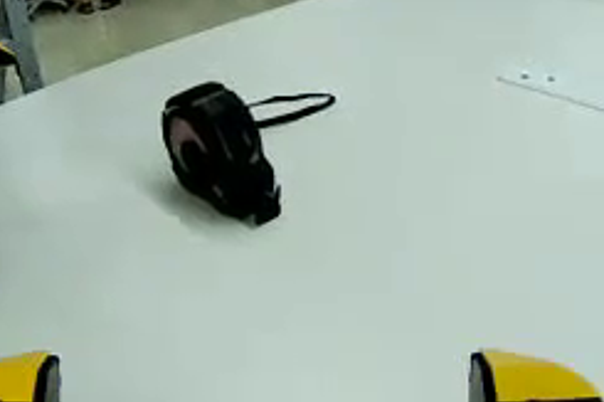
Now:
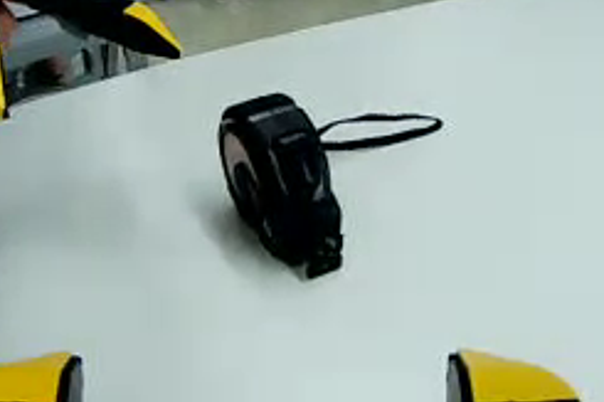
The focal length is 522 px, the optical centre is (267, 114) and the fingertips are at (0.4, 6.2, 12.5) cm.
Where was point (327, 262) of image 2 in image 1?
[269, 211]
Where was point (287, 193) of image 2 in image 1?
[232, 159]
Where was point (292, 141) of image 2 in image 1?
[231, 117]
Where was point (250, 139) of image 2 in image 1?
[197, 119]
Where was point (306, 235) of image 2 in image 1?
[251, 192]
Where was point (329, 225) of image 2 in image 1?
[265, 182]
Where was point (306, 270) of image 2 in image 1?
[254, 219]
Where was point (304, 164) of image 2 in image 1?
[244, 133]
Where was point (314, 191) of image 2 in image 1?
[251, 155]
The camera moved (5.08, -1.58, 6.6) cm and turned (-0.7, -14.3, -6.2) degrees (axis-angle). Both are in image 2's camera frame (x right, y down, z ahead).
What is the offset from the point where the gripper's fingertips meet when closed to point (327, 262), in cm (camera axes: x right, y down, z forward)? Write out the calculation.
In image 1: (269, 211)
Lens distortion: small
Without the rotation = (269, 211) rotated by (0.7, 14.3, 6.2) degrees = (391, 214)
Parallax in x = 391 - 327 = 64 px
Pixels from centre = 391 - 267 = 124 px
Depth = (focal length * move right - pixels from centre * move ahead) / parallax = (522 * 5.08 - 124 * 6.6) / 64 = (2651.76 - 818.4) / 64 = 1833.36 / 64 = 28.6 cm
Right of the camera: about 3.4 cm
Down from the camera: about 8.4 cm
From the fingertips = (right, down, depth) - fingertips = (3.4, 8.4, 28.6) - (0.4, 6.2, 12.5) = (3.0, 2.2, 16.1) cm
If I closed now, would that point be between the fingertips? no
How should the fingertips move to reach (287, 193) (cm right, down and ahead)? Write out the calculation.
In image 1: (232, 159)
Lens distortion: small
Without the rotation = (232, 159) rotated by (0.7, 14.3, 6.2) degrees = (359, 156)
Parallax in x = 359 - 287 = 72 px
Pixels from centre = 359 - 267 = 92 px
Depth = (focal length * move right - pixels from centre * move ahead) / parallax = (522 * 5.08 - 92 * 6.6) / 72 = (2651.76 - 607.2) / 72 = 2044.56 / 72 = 28.4 cm
Right of the camera = (x - centre x) * depth / focal length = (287 - 267) * 28.4 / 522 = 1.1 cm
Down from the camera = (y - centre y) * depth / focal length = (193 - 114) * 28.4 / 522 = 4.3 cm
From the fingertips = (right, down, depth) - fingertips = (1.1, 4.3, 28.4) - (0.4, 6.2, 12.5) = (0.7, -1.9, 15.9) cm
If I closed now, would that point be between the fingertips? no
